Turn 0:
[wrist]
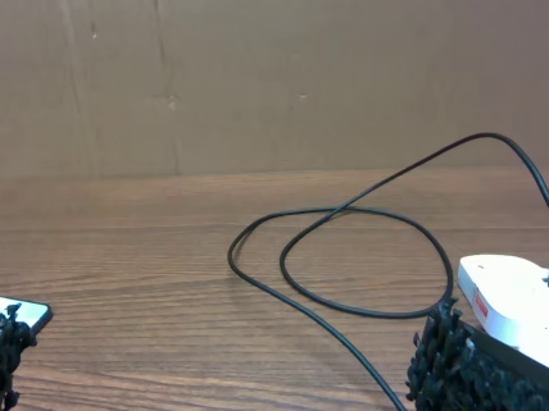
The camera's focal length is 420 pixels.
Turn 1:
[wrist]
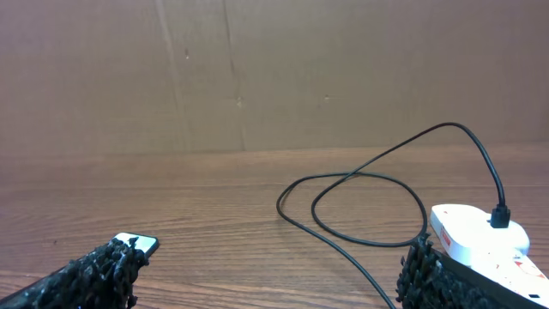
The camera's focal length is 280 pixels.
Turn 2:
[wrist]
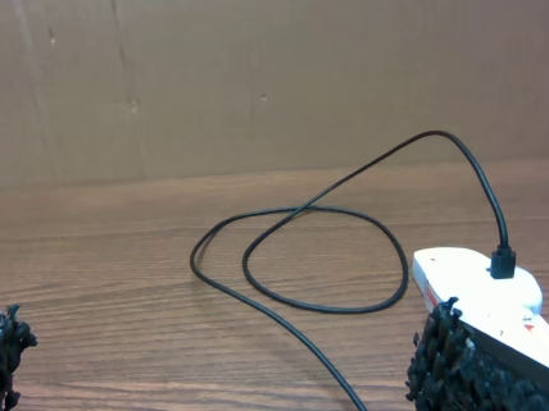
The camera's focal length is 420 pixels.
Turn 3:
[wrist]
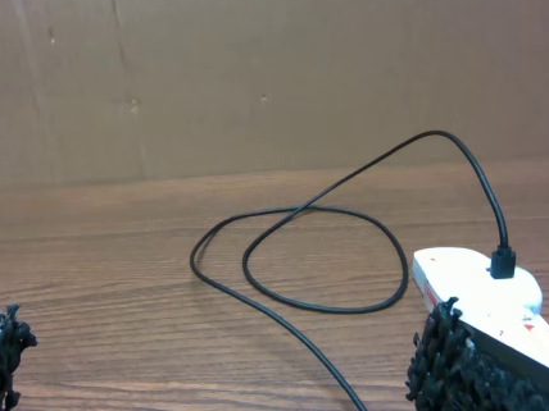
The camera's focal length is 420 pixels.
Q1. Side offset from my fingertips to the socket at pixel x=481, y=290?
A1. right by 17.3 centimetres

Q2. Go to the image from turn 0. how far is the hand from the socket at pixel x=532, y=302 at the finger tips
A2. 26.5 centimetres

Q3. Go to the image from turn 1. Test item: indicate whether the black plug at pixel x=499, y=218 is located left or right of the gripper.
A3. right

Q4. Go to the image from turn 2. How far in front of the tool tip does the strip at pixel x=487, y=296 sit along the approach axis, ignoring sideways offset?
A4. 14.6 centimetres

